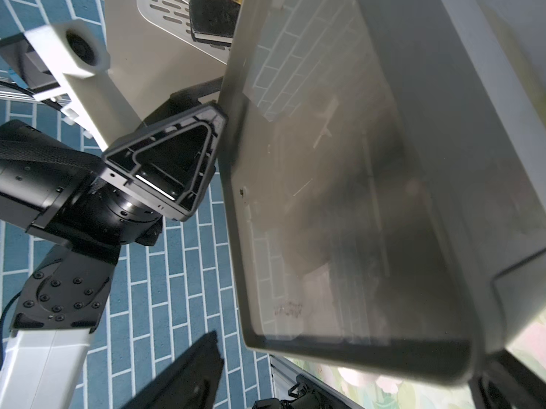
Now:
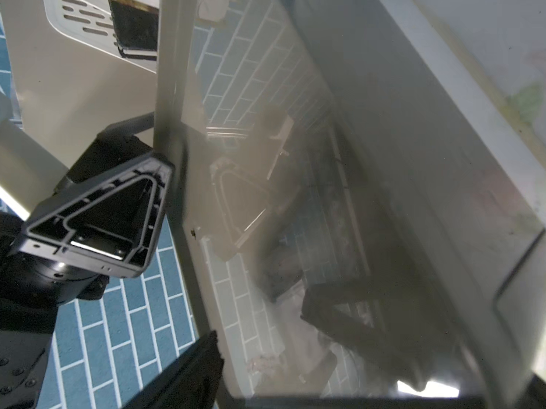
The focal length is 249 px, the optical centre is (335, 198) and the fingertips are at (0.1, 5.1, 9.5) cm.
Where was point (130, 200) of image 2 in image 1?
[187, 147]
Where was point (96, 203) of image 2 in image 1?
[160, 143]
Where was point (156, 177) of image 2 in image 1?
[211, 126]
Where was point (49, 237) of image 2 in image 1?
[121, 167]
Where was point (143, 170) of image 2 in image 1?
[201, 117]
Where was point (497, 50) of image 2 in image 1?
out of view
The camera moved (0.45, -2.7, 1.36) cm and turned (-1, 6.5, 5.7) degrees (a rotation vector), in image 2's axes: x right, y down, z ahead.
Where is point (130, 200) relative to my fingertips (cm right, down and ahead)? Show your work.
In image 1: (187, 147)
Lens distortion: small, but non-square pixels can throw off triangulation
Depth ~ 15.2 cm
Right of the camera = (x - centre x) * depth / focal length = (130 - 335) * 15.2 / 249 = -12.5 cm
Down from the camera = (y - centre y) * depth / focal length = (200 - 198) * 15.2 / 249 = 0.1 cm
From the fingertips = (right, down, depth) - fingertips = (-12.5, 0.1, 15.2) - (0.1, 5.1, 9.5) = (-12.6, -5.0, 5.7) cm
Between the fingers? no
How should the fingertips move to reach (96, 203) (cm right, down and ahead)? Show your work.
In image 1: (160, 143)
Lens distortion: small, but non-square pixels can throw off triangulation
Depth ~ 14.1 cm
Right of the camera = (x - centre x) * depth / focal length = (96 - 335) * 14.1 / 249 = -13.5 cm
Down from the camera = (y - centre y) * depth / focal length = (203 - 198) * 14.1 / 249 = 0.3 cm
From the fingertips = (right, down, depth) - fingertips = (-13.5, 0.3, 14.1) - (0.1, 5.1, 9.5) = (-13.6, -4.8, 4.6) cm
Between the fingers? no
